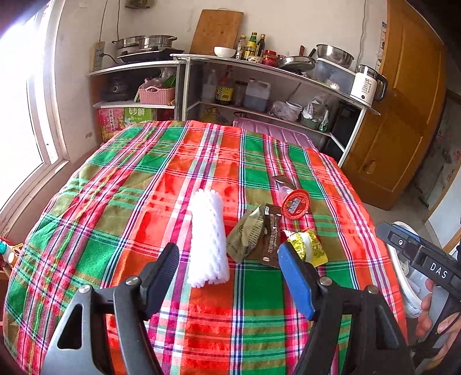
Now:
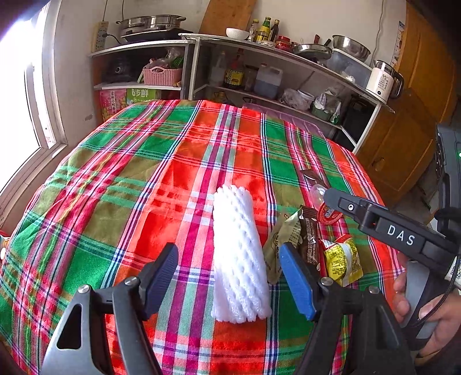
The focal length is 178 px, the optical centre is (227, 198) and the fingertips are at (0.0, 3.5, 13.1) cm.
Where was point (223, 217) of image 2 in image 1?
[197, 212]
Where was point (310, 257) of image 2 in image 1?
[272, 243]
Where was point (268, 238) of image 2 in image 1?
[234, 228]
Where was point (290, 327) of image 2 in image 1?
[257, 301]
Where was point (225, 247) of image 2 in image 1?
[200, 235]
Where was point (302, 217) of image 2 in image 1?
[267, 213]
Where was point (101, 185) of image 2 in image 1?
[109, 193]
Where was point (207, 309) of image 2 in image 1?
[186, 280]
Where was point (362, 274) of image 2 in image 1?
[327, 260]
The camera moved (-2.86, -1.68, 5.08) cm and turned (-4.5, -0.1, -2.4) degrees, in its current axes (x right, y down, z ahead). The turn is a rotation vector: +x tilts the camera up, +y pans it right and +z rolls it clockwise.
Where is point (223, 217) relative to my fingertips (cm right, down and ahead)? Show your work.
Same point in image 1: (197, 212)
Lens distortion: small
Without the rotation = (197, 212) rotated by (4.5, 0.1, 2.4) degrees = (197, 197)
Parallax in x = 197 − 223 = -26 px
Pixels from centre = 197 − 227 = -30 px
Depth = (focal length × move right − pixels from centre × move ahead) ÷ parallax = (178 × (-2.86) − (-30) × 5.08) ÷ (-26) = (-509.08 − (-152.4)) ÷ (-26) = -356.68 ÷ (-26) = 13.7 cm
Right of the camera = (x − centre x) × depth ÷ focal length = (223 − 227) × 13.7 ÷ 178 = -0.3 cm
Down from the camera = (y − centre y) × depth ÷ focal length = (217 − 198) × 13.7 ÷ 178 = 1.5 cm
Offset = (right, down, depth) − fingertips = (-0.3, 1.5, 13.7) − (0.0, 3.5, 13.1) = (-0.3, -2.0, 0.6) cm
If I closed now, would that point be between the fingertips? maybe
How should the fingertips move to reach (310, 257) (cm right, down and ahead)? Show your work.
Same point in image 1: (272, 243)
Lens distortion: too large to triangulate
Depth ≈ 14.8 cm
Right of the camera ≈ 7.8 cm
Down from the camera ≈ 5.5 cm
Offset = (right, down, depth) − fingertips = (7.8, 5.5, 14.8) − (0.0, 3.5, 13.1) = (7.8, 2.0, 1.7) cm
If I closed now, would that point be between the fingertips? no
